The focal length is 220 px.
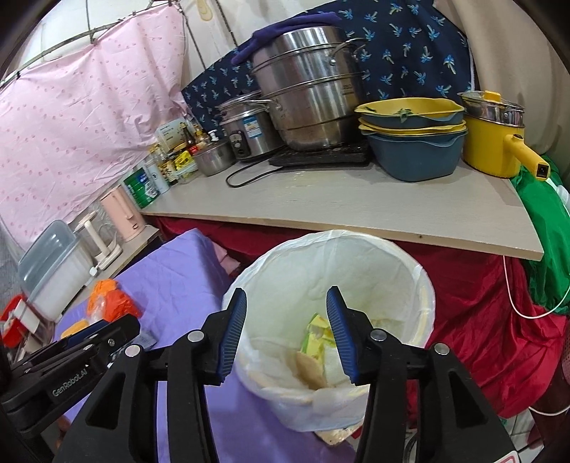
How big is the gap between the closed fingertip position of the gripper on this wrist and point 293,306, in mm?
275

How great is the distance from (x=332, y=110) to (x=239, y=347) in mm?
495

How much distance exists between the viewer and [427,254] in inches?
14.90

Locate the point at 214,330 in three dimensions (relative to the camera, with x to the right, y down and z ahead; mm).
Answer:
(-30, 38, 83)

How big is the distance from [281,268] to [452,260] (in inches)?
13.45

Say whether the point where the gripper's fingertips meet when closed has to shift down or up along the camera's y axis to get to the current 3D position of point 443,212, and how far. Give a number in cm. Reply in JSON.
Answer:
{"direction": "up", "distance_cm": 7.9}

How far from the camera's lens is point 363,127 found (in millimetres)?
372

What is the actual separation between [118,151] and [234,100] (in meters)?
0.71

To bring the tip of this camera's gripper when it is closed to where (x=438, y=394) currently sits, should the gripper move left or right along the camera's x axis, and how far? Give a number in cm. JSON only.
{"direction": "right", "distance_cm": 4.7}

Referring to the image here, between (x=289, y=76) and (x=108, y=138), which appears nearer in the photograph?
(x=289, y=76)

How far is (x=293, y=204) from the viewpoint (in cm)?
43.0

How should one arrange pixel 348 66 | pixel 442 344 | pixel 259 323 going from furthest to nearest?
pixel 348 66 → pixel 259 323 → pixel 442 344

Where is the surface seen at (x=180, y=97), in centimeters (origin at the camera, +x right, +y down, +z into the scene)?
(-64.5, -86.8, 103.0)

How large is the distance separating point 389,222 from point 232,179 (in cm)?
55.4

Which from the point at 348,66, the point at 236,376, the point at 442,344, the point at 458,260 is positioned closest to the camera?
the point at 442,344

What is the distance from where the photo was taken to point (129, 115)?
831 mm

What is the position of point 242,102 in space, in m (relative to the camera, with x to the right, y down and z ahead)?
(-0.155, -0.480, 0.654)

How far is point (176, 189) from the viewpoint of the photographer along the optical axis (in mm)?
936

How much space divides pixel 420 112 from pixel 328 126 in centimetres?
23.5

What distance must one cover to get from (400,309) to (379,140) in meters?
0.29

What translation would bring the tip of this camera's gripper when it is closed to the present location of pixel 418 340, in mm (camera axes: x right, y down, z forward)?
(125, 61, 40)

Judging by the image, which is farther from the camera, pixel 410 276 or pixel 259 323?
pixel 259 323

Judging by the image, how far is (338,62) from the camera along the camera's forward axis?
0.36m

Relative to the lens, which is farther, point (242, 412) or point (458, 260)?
point (458, 260)

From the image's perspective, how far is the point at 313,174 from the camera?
0.52m

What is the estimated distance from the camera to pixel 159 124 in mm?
1015

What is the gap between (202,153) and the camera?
0.80 meters
